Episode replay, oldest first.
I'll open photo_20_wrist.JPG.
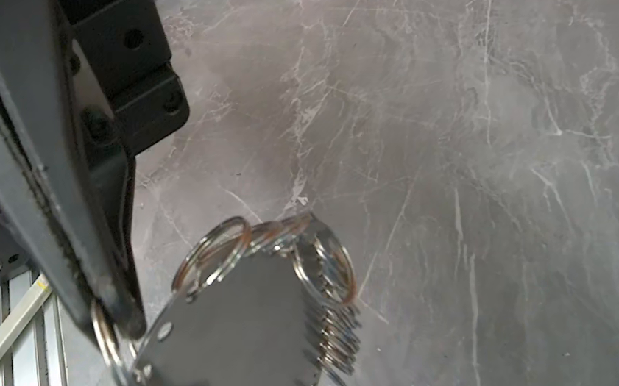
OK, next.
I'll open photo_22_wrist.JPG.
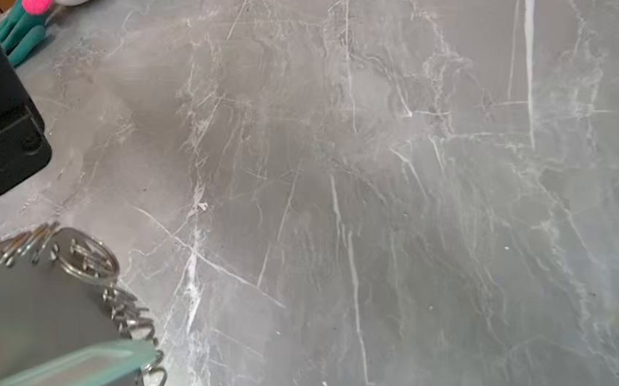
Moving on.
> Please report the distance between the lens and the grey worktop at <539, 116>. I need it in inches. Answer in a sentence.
The depth at the grey worktop at <539, 116> is 14.0 inches.
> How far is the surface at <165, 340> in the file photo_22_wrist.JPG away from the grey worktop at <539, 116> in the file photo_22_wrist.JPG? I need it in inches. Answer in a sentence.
The real-world distance between the surface at <165, 340> in the file photo_22_wrist.JPG and the grey worktop at <539, 116> in the file photo_22_wrist.JPG is approximately 10.5 inches.
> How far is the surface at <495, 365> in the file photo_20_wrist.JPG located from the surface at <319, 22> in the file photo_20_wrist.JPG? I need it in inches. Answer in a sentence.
A string stretched from the surface at <495, 365> in the file photo_20_wrist.JPG to the surface at <319, 22> in the file photo_20_wrist.JPG would measure 10.8 inches.
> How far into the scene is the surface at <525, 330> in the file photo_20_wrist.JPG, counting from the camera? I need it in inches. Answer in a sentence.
The surface at <525, 330> in the file photo_20_wrist.JPG appears at a camera distance of 11.8 inches.
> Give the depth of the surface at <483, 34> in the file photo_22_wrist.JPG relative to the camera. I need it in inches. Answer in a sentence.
The camera's distance to the surface at <483, 34> in the file photo_22_wrist.JPG comes out to 15.5 inches.
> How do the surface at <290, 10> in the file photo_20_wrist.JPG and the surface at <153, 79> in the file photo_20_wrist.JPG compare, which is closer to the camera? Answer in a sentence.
Of the surface at <153, 79> in the file photo_20_wrist.JPG and the surface at <290, 10> in the file photo_20_wrist.JPG, the one nearer the lens is the surface at <153, 79> in the file photo_20_wrist.JPG.
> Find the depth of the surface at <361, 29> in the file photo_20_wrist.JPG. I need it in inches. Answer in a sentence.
The depth at the surface at <361, 29> in the file photo_20_wrist.JPG is 16.8 inches.
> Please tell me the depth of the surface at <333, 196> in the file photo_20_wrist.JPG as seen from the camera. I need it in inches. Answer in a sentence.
The camera sees the surface at <333, 196> in the file photo_20_wrist.JPG at a depth of 14.0 inches.
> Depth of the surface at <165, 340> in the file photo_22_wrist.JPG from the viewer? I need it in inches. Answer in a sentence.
The surface at <165, 340> in the file photo_22_wrist.JPG is at a depth of 12.4 inches.
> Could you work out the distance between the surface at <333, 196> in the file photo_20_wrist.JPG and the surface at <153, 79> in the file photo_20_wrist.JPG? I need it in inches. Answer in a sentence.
From the surface at <333, 196> in the file photo_20_wrist.JPG to the surface at <153, 79> in the file photo_20_wrist.JPG it is 8.5 inches.
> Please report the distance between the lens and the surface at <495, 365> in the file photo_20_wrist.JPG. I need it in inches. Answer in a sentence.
Seen from the camera, the surface at <495, 365> in the file photo_20_wrist.JPG lies at a depth of 11.6 inches.
